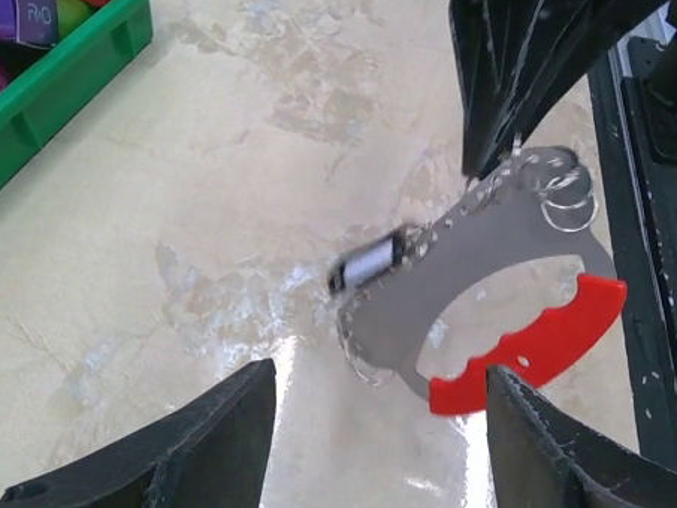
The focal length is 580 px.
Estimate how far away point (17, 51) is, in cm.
38.7
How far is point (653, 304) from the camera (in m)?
0.449
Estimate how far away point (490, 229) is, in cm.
25.1
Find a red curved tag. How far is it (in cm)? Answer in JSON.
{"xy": [562, 335], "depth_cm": 25.8}
